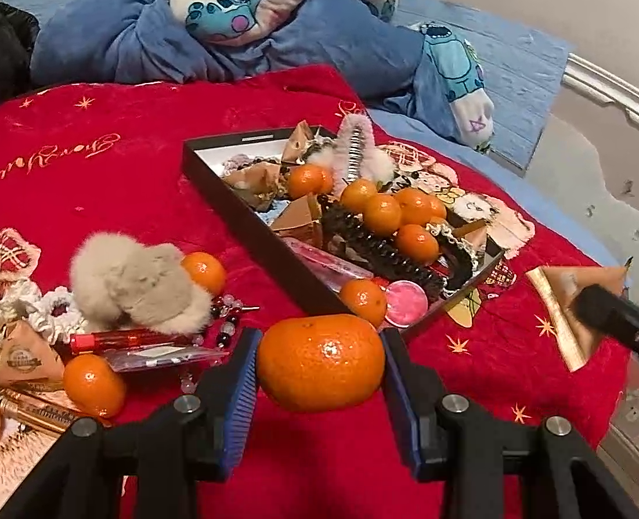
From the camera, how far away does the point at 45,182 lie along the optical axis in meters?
0.31

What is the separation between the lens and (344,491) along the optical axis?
0.17 meters

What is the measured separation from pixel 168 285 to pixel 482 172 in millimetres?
609

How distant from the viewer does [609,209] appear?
66.8 centimetres

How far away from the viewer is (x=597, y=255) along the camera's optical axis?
0.52 m

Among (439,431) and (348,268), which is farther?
(348,268)

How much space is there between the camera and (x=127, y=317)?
0.20 m

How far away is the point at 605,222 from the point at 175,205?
94.1cm

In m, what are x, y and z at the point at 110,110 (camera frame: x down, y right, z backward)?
(-0.245, -0.349, -0.478)

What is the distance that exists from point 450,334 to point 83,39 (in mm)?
811

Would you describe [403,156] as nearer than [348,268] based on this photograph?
No

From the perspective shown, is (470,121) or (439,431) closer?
(439,431)

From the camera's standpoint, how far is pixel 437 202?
369 millimetres

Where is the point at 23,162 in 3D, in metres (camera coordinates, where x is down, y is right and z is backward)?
(-0.117, -0.374, -0.320)

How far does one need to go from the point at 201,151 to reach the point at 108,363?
0.29m

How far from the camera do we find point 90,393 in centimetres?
15.3

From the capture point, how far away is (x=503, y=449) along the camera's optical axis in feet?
0.21
